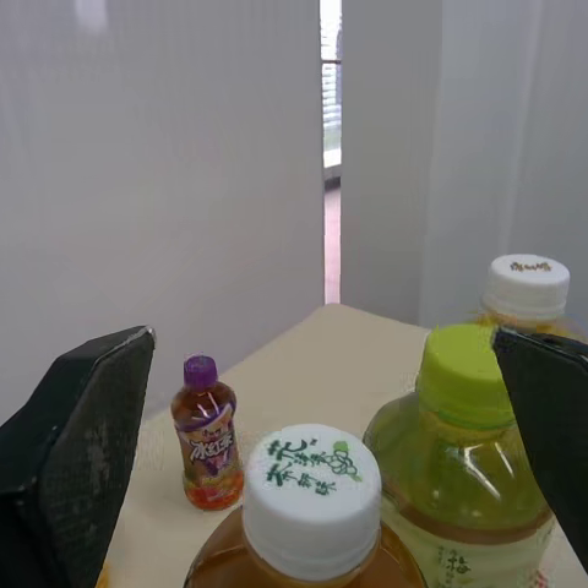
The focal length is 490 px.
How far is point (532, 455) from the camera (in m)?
0.087
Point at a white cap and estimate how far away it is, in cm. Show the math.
Position in the image: (312, 489)
Endpoints: (244, 500), (379, 505)
Size in pixels = √((379 − 244)² + (505 − 500)²) = 135 px
Actual size ≈ 2.5 cm
Depth = focal length × actual size ÷ size in pixels = 490 × 2.5 ÷ 135 = 9.1 cm
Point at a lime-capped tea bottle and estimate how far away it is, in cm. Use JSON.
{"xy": [308, 529], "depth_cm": 8.5}
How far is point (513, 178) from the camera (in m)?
0.952
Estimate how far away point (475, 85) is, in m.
0.832
